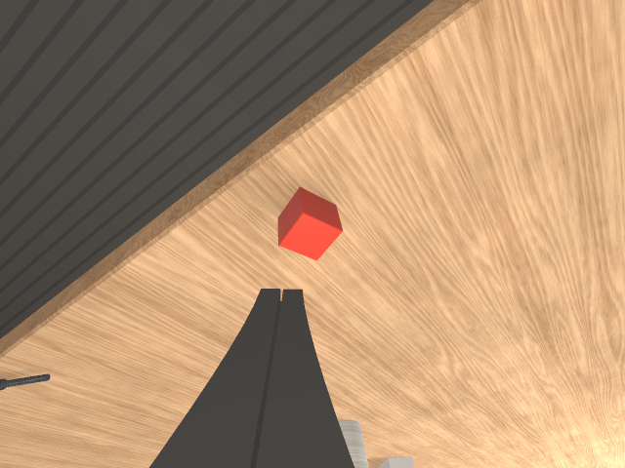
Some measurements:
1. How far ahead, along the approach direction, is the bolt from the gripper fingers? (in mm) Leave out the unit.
64
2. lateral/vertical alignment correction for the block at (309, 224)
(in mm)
9 right and 12 up
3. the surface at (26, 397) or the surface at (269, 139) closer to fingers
surface at (269, 139)
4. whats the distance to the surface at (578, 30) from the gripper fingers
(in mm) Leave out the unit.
153
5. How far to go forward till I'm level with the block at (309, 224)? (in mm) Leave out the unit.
38
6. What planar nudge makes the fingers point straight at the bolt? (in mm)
200 left and 130 down
